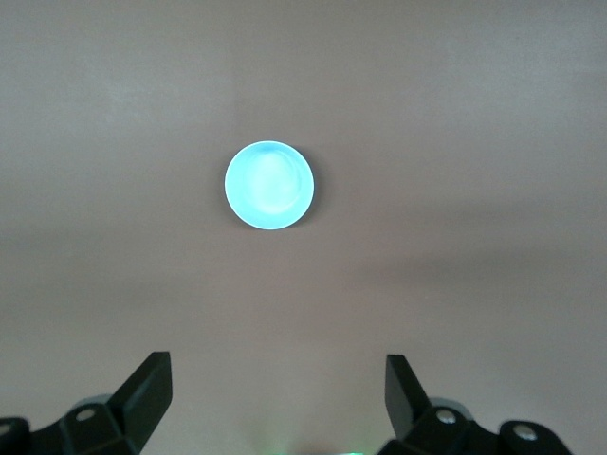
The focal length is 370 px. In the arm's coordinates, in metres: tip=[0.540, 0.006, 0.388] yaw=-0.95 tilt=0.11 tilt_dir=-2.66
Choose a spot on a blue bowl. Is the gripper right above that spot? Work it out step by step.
Blue bowl: pixel (270, 185)
Going straight down, the gripper lands at: (299, 216)
Offset right in the picture ~ -0.041 m
Offset up in the picture ~ 0.039 m
Picture right, in the arm's axes = (cos(yaw), sin(yaw)) = (cos(-0.95), sin(-0.95)) = (0.582, -0.813)
Picture up, in the arm's axes = (-sin(yaw), cos(yaw)) = (0.813, 0.582)
Move = offset right * picture right + offset up * picture up = -0.041 * (0.582, -0.813) + 0.039 * (0.813, 0.582) = (0.008, 0.056) m
Goal = tip + move = (0.540, 0.006) + (0.008, 0.056) = (0.548, 0.062) m
Length of the move = sqrt(0.008**2 + 0.056**2) = 0.057 m
Lined up (within 0.02 m)? 0.057 >= 0.02, so no
